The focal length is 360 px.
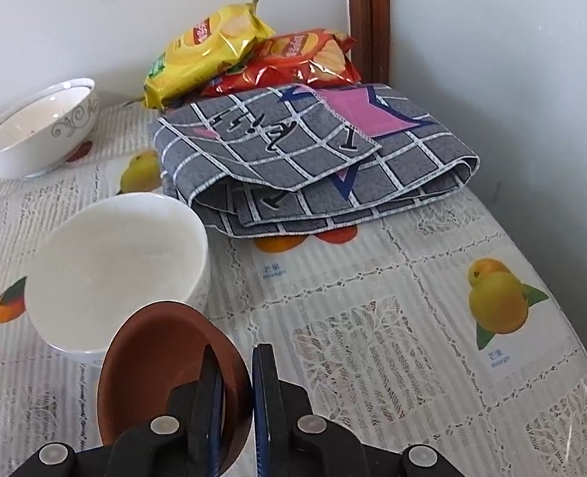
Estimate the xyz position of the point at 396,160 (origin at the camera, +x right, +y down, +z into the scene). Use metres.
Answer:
(0.090, -0.067, 0.297)

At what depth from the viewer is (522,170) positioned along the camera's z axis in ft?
1.234

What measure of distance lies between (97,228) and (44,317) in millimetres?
79

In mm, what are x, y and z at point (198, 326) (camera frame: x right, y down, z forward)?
(-31, 29, 115)

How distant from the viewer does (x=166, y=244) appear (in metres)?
0.237

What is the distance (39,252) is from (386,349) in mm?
237

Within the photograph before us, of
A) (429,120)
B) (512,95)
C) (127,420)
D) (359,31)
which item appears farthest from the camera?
(359,31)

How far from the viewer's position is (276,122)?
1.095 feet

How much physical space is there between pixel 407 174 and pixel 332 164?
0.204 feet

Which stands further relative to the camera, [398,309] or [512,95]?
[512,95]

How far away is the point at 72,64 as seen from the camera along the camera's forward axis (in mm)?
436

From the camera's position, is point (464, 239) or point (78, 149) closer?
point (464, 239)

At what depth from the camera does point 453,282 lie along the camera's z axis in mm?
249

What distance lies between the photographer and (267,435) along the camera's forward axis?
7.2 centimetres

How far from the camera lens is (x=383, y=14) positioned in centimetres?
50.3

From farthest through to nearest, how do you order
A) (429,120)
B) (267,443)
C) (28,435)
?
(429,120) → (28,435) → (267,443)

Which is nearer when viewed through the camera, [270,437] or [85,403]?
[270,437]

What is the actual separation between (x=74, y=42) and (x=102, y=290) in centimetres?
43.1

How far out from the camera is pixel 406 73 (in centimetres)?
53.6

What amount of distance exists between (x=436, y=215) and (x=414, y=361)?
0.135 meters

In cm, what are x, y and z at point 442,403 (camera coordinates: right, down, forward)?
(9.3, 9.6, 18.8)

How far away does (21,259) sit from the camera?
274 millimetres

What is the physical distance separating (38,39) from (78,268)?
1.428ft
